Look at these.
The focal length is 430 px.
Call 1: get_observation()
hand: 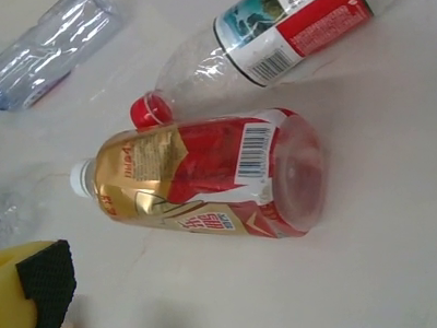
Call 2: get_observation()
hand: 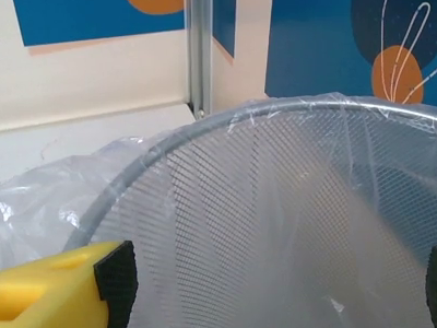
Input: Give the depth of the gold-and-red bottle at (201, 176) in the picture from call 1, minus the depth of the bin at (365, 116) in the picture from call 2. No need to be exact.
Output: -4 centimeters
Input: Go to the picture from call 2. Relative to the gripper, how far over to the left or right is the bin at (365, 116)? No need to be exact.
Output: 5 centimeters right
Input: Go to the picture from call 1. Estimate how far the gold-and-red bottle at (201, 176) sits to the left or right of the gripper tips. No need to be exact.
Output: 4 centimeters left
